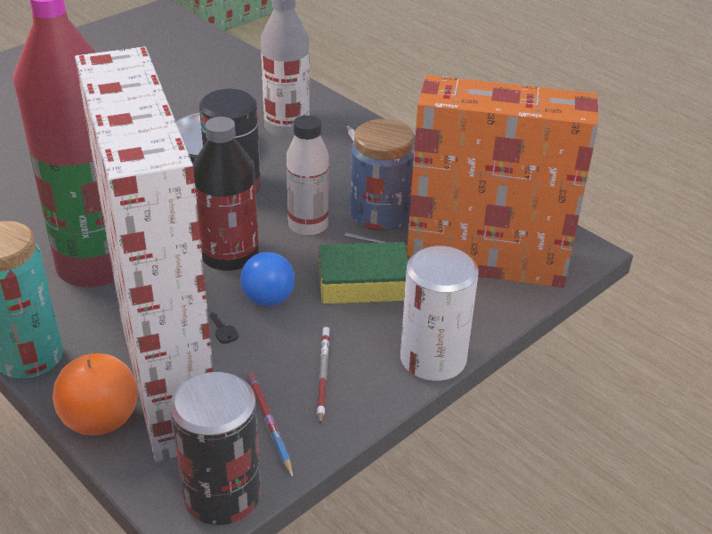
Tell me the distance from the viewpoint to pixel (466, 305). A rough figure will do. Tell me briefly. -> 888 mm.
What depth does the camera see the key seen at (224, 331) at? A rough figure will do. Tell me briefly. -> Its depth is about 986 mm.
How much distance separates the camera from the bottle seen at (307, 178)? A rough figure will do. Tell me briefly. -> Roughly 1071 mm from the viewpoint.
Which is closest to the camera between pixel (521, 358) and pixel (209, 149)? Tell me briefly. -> Pixel (209, 149) is nearer the lens.
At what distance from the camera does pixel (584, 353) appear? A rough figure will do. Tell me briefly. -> About 2075 mm.
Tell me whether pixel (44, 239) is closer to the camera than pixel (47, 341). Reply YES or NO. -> NO
